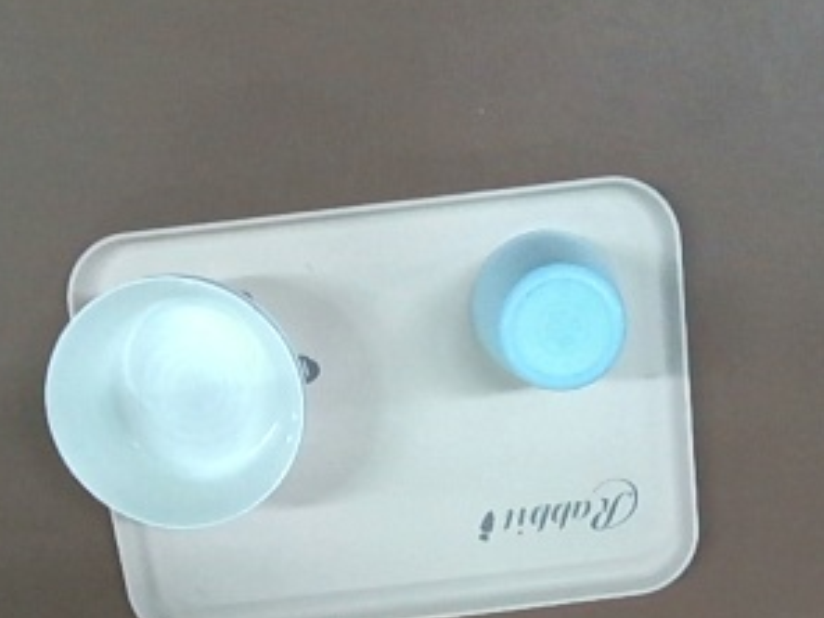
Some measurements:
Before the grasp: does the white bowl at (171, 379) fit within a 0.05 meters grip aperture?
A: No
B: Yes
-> A
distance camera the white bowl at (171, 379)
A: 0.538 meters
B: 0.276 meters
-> A
